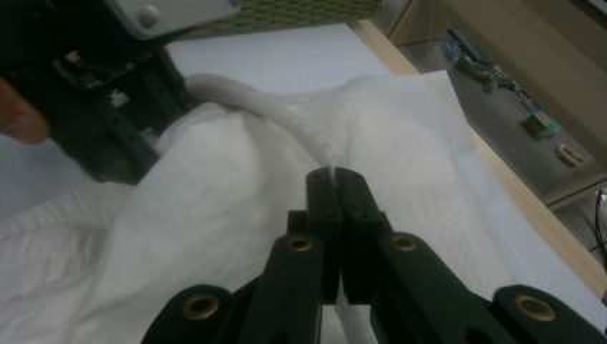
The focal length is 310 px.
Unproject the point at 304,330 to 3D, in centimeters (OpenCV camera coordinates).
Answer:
(0.0, 2.4, 4.8)

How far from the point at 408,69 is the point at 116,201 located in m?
0.443

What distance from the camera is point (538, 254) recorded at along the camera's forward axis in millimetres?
366

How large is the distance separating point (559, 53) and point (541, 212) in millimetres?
1271

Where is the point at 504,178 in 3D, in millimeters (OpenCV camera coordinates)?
(291, 10, 446)

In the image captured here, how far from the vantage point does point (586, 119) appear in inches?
52.18

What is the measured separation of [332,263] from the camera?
78 millimetres

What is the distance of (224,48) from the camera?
1.226ft

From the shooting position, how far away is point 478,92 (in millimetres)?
2047

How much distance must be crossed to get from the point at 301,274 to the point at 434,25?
2223 mm

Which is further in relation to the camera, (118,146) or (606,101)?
(606,101)

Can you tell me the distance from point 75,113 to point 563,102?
1771 millimetres

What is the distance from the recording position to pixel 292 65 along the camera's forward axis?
39.7cm

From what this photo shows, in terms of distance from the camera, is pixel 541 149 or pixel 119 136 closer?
pixel 119 136

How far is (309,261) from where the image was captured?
64 mm

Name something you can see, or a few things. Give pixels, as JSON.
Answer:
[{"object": "cloth", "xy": [215, 187]}]

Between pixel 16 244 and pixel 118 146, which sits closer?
pixel 118 146

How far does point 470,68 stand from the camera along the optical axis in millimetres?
2072
